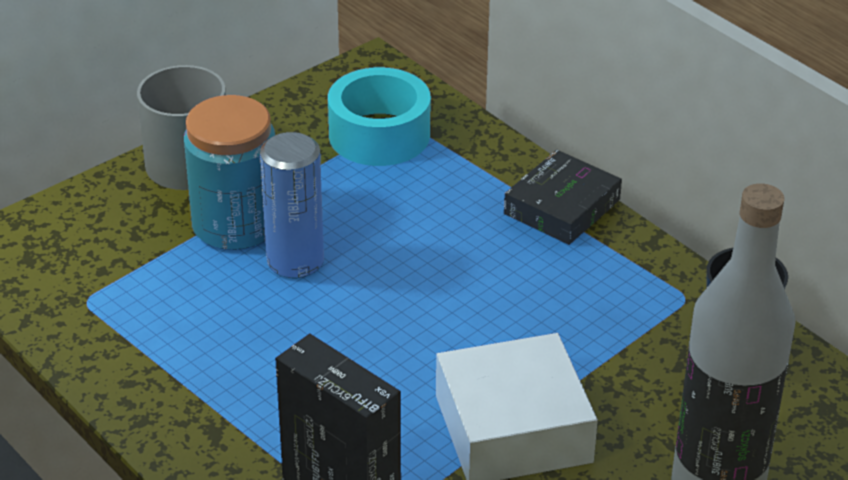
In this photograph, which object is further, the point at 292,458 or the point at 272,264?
the point at 272,264

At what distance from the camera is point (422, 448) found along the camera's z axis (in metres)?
1.548

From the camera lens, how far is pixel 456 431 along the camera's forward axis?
1531 mm

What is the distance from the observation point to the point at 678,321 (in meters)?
1.672

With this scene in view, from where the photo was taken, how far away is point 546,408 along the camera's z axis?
1513 millimetres

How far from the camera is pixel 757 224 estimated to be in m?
1.325

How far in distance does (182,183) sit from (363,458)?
523 millimetres

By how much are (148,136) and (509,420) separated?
50.5cm

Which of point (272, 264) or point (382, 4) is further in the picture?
point (382, 4)

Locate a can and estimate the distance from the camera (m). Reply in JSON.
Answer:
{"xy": [292, 204], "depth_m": 1.652}

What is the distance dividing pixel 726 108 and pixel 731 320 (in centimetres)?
56.6

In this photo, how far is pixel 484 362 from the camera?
1.554m

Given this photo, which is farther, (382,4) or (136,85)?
(382,4)

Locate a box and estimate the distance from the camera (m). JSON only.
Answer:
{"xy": [515, 408], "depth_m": 1.513}

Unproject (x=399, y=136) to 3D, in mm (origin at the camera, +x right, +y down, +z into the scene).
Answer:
(-24, -102, 1827)

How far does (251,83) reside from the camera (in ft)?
6.748

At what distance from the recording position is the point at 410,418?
5.167ft

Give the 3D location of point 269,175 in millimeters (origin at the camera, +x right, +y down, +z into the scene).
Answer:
(-136, -57, 1639)

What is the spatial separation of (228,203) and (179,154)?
11.3cm
